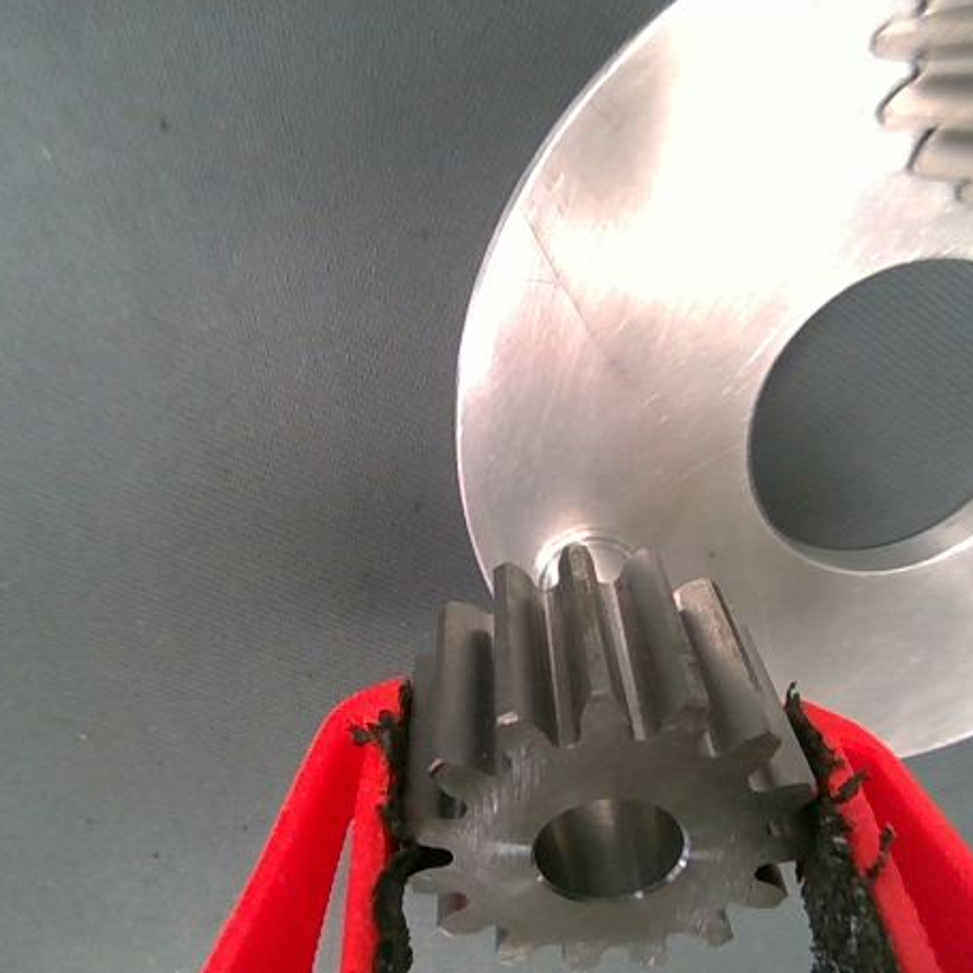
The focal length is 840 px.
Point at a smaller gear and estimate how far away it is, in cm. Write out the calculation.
Location: (612, 781)
Edge pixels: (412, 748), (809, 769)
Size in the image = √((809 - 412)² + (769 - 748)²) = 398 px
Physical size ≈ 3.9 cm
Distance from the camera = focal length × physical size / size in the image = 840 × 3.9 / 398 = 8.2 cm
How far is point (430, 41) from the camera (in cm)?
10.6
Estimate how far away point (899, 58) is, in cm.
10.5
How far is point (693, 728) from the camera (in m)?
0.075
